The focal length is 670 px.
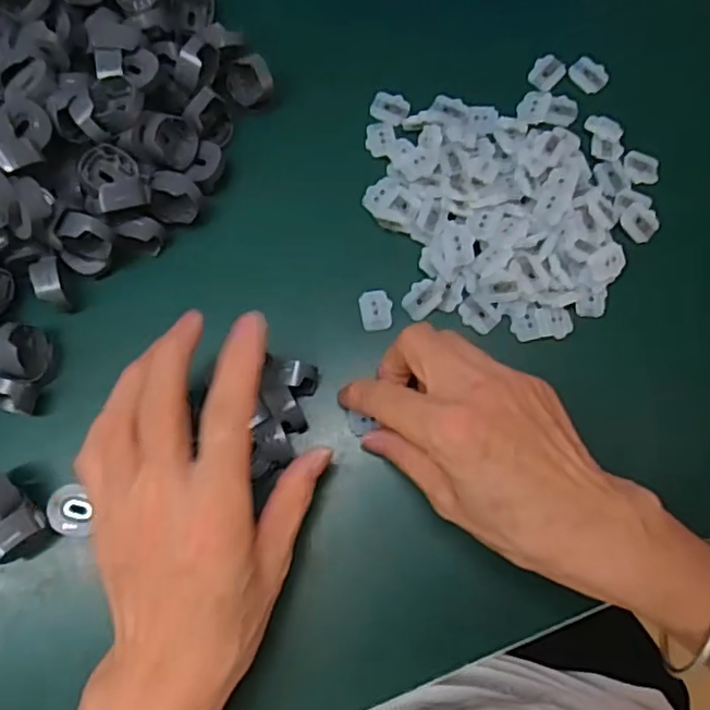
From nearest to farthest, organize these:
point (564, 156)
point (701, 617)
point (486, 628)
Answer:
point (701, 617) < point (486, 628) < point (564, 156)

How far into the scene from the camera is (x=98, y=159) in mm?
344

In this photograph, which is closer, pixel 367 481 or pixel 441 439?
pixel 441 439

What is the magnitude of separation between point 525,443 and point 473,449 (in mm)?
24

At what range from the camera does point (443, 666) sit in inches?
13.39

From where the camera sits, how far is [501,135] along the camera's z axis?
0.388 meters

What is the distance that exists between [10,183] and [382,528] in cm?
25.4

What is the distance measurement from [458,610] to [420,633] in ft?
0.075

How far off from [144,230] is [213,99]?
82 millimetres

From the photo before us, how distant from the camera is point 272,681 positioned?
1.096ft

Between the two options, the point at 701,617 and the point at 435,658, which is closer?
the point at 701,617

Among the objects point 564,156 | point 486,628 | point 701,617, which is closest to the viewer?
point 701,617

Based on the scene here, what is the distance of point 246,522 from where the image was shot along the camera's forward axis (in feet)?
0.880

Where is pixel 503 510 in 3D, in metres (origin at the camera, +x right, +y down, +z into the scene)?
(0.063, 0.066, 0.285)

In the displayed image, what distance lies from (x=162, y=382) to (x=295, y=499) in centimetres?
7.9

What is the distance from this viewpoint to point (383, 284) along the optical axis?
0.396m

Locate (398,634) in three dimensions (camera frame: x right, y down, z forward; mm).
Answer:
(22, 144, 345)

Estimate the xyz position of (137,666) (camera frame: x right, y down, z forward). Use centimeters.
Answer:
(-8.7, 12.5, 26.9)

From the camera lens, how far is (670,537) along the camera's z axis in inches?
11.38

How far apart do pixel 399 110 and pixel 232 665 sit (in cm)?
30.6

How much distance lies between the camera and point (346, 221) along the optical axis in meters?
0.396

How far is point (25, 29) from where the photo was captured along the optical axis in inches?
14.03
